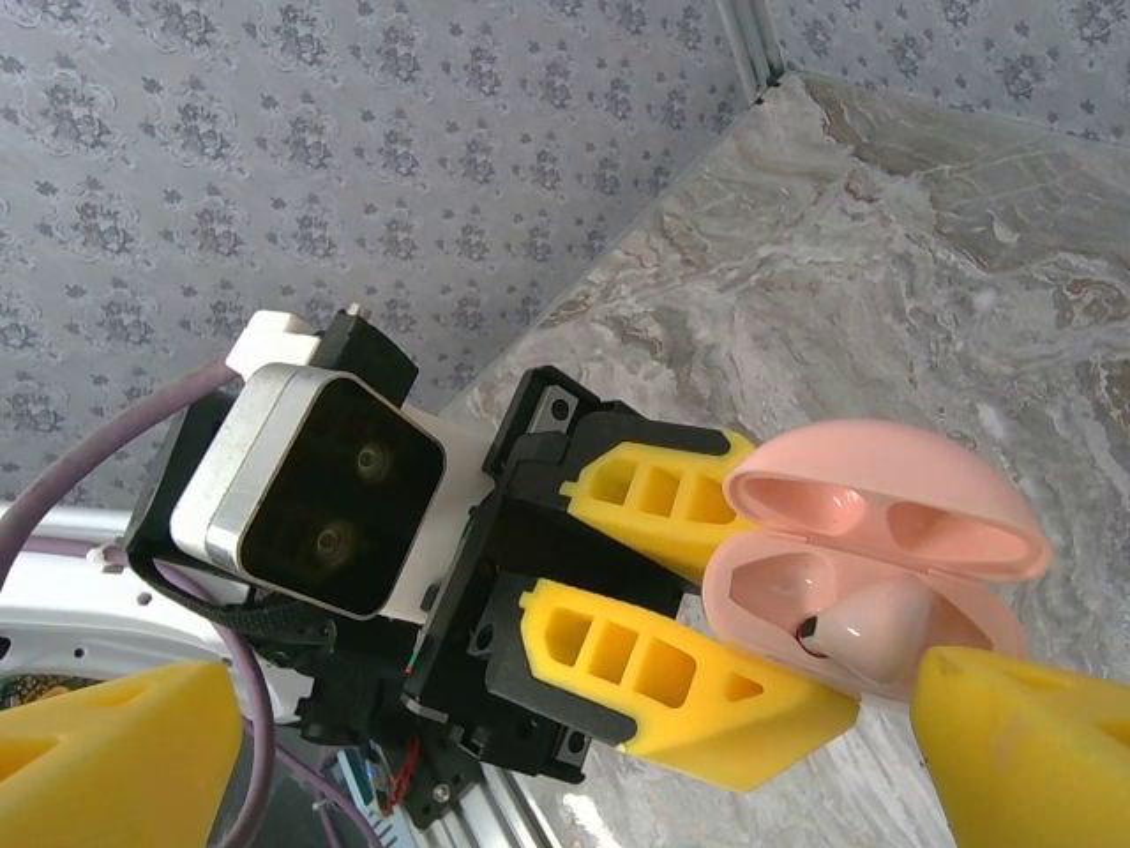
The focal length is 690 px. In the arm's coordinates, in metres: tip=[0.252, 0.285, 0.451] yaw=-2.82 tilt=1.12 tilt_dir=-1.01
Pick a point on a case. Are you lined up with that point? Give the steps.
Case: at (779, 575)
Where the gripper would land, going straight down: (670, 736)
Offset right in the image ≈ 0.026 m
Offset up in the image ≈ 0.020 m
Image right, in the arm's axes = (cos(yaw), sin(yaw)) = (cos(-2.82), sin(-2.82)) = (-0.949, -0.316)
Image up, in the arm's axes = (-sin(yaw), cos(yaw)) = (0.316, -0.949)
Move = offset right × image right + offset up × image up = 0.026 × (-0.949, -0.316) + 0.020 × (0.316, -0.949) = (-0.018, -0.027) m
New position = tip + move = (0.252, 0.285) + (-0.018, -0.027) = (0.234, 0.258) m
Distance to move = √((-0.018)² + (-0.027)²) = 0.032 m
Lined up (within 0.02 m)? 0.032 ≥ 0.02, so no
